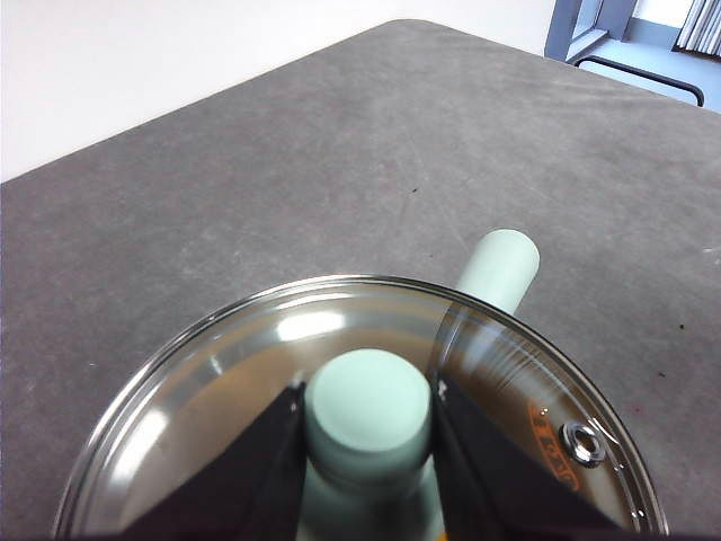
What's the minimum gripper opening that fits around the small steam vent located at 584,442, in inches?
0.4
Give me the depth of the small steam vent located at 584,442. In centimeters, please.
15.5
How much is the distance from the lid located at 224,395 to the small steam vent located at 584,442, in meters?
0.113
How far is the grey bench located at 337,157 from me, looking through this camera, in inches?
20.4
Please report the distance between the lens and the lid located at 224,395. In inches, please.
6.6
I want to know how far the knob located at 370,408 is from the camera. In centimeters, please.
11.0
